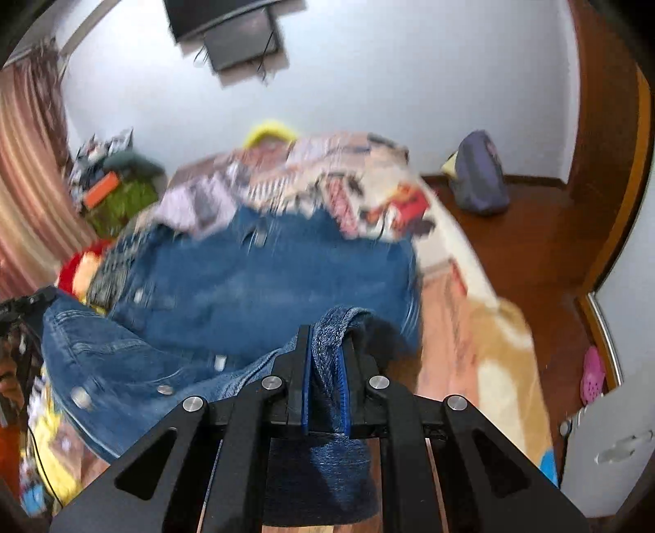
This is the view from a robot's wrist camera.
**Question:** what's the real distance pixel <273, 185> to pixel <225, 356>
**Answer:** ~18.9 inches

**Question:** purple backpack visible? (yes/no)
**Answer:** Yes

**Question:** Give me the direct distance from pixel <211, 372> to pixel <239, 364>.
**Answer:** ~1.4 inches

